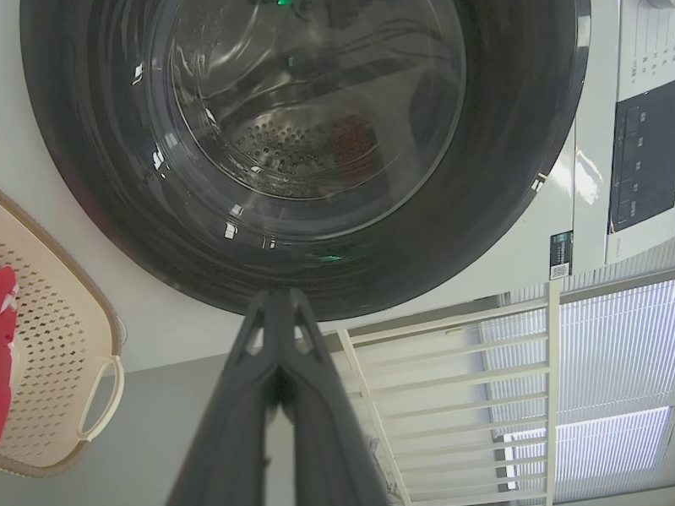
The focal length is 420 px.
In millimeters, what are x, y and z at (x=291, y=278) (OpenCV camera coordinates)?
(-52, 29, 460)

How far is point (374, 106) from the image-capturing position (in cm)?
41.1

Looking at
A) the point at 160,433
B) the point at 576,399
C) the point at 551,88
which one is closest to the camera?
the point at 551,88

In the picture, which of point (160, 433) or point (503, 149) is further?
point (160, 433)

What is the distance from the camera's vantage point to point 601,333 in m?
1.81

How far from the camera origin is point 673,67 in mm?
400

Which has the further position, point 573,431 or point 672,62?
point 573,431

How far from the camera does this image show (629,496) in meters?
2.47

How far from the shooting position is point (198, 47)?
38.4cm

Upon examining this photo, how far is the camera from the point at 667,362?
1.89m

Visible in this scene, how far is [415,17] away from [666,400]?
2339 millimetres

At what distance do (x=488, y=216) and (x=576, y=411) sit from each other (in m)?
2.06

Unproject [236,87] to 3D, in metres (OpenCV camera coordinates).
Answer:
(-0.104, -0.173, 0.413)

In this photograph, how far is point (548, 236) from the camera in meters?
0.49

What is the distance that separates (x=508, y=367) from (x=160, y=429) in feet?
4.97

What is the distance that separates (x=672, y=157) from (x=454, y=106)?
25.0 cm

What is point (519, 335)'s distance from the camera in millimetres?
1765

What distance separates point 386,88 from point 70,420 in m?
0.48

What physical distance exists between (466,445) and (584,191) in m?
1.94

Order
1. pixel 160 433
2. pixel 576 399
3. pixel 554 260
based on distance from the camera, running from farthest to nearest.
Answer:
pixel 576 399 > pixel 160 433 > pixel 554 260

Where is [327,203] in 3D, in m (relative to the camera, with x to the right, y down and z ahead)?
(-0.011, -0.055, 0.463)

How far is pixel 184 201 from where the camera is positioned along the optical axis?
0.42 m
